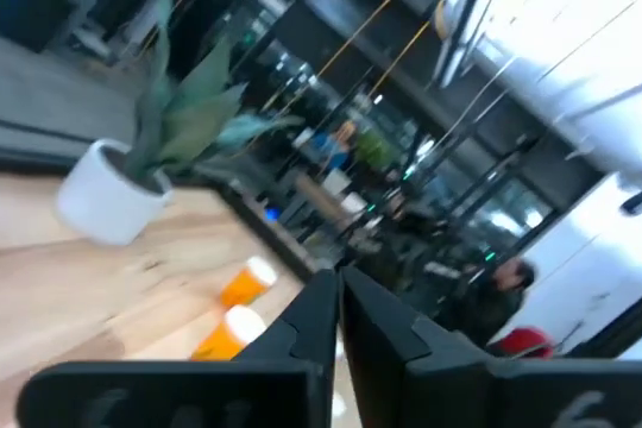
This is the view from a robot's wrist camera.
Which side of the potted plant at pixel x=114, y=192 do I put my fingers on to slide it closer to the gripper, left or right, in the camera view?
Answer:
left
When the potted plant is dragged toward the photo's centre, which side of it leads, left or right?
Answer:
right
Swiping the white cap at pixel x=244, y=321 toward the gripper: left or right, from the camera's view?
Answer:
right
